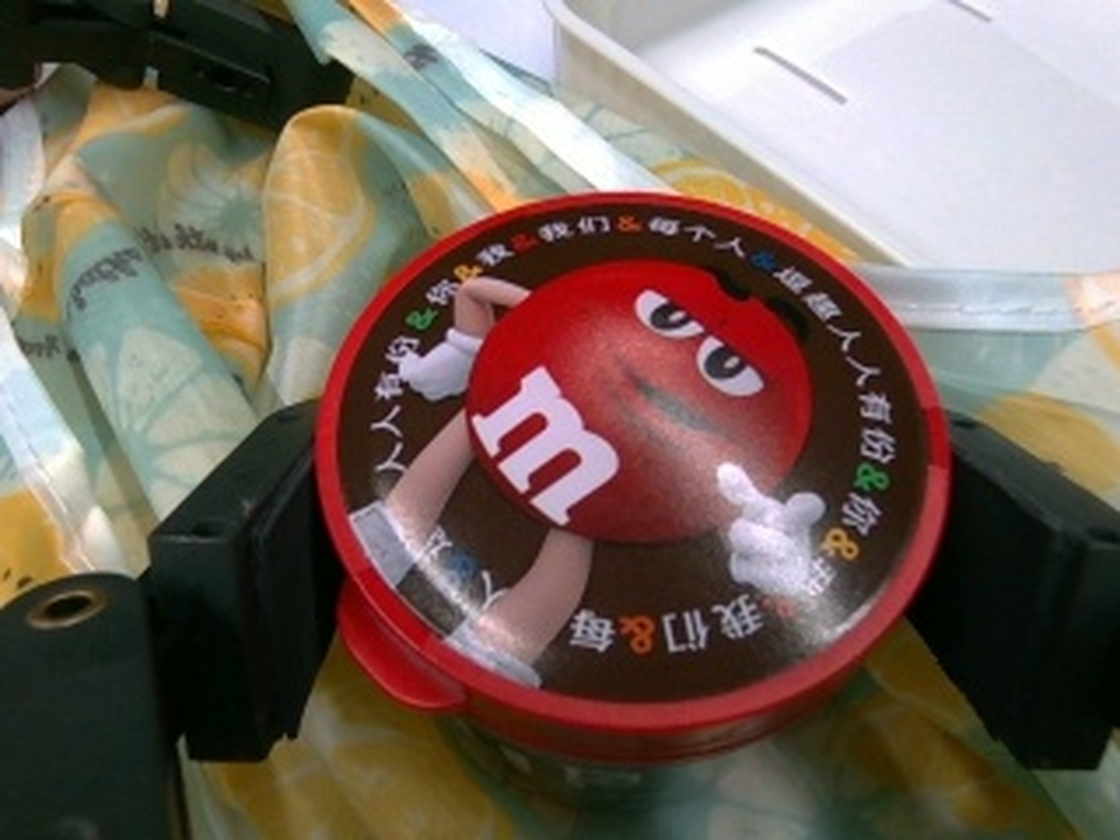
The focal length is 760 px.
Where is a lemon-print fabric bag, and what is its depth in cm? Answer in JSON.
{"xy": [61, 341], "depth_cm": 11.3}
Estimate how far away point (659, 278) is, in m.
0.081
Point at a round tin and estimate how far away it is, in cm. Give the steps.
Location: (635, 463)
Edges: (320, 479), (946, 479)
Span in pixels = 946 - 320 = 626 px
Physical span: about 5.8 cm
Distance = focal length * physical span / span in pixels = 760 * 5.8 / 626 = 7.0 cm
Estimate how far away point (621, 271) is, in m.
0.082
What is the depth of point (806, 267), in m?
0.081
